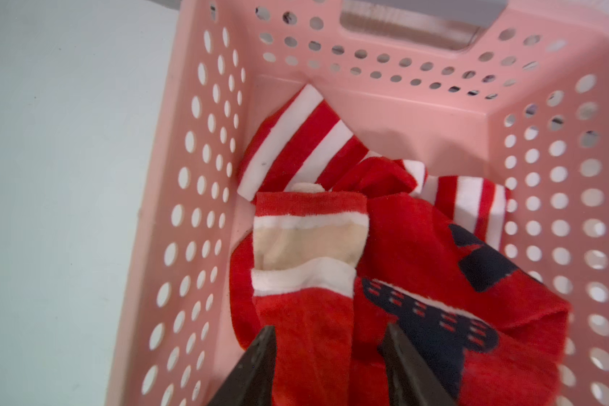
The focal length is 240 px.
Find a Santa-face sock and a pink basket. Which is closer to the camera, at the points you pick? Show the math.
Santa-face sock: pixel (311, 229), depth ~ 12.8 cm
Pink basket: pixel (533, 129), depth ~ 16.1 cm
Comparison: 12.8 < 16.1
Closer to the camera: Santa-face sock
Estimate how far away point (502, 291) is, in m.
0.123
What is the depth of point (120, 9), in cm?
17.9
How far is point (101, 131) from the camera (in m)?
0.169
